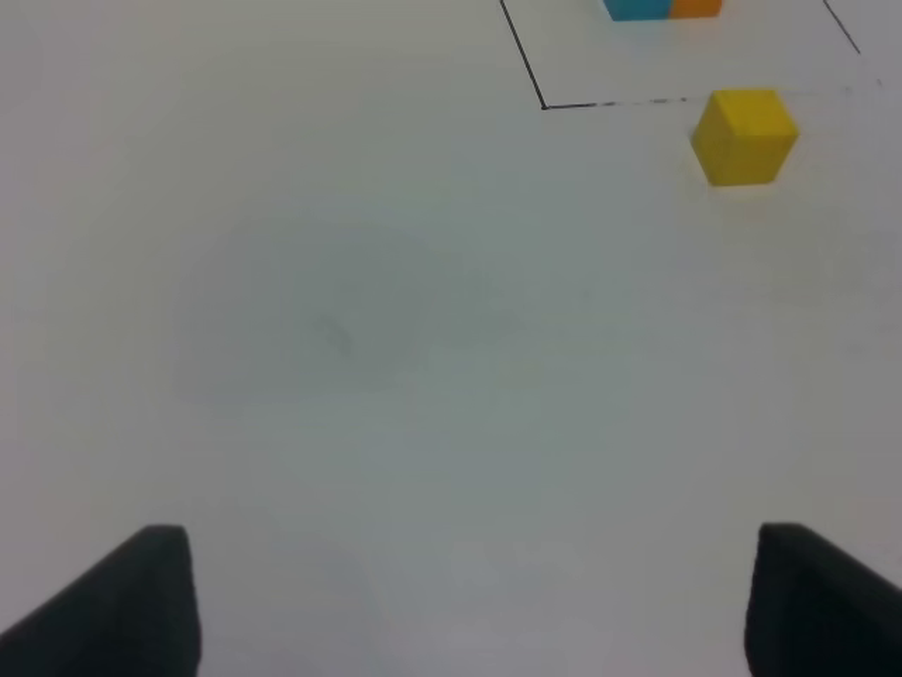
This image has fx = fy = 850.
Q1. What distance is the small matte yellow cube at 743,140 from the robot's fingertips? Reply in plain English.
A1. The gap from the gripper tips to the small matte yellow cube at 743,140 is around 41.4 centimeters.

